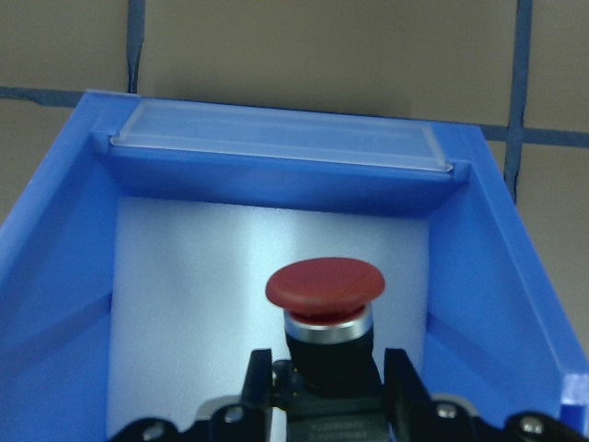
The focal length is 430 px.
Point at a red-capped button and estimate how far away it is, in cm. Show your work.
Position in the image: (322, 290)
Edge pixels: (266, 294), (383, 286)
Size in pixels = sqrt((383 - 266)**2 + (294 - 286)**2) = 117 px
Actual size ~ 3.9 cm
Depth = focal length * actual size / size in pixels = 430 * 3.9 / 117 = 14.3 cm
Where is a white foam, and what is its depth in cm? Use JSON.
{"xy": [195, 262], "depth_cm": 23.4}
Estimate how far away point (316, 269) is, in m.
0.151
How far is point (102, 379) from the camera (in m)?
0.225
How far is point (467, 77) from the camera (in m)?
0.267
